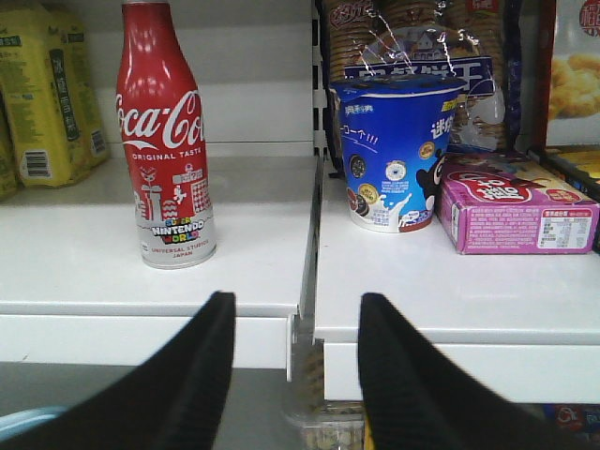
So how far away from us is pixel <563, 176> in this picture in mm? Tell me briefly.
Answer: It's about 349 millimeters away.
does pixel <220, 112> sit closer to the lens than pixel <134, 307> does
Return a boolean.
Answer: false
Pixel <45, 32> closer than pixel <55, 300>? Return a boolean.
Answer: false
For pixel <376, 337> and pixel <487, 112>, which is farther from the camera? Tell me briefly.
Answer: Pixel <487, 112> is further.
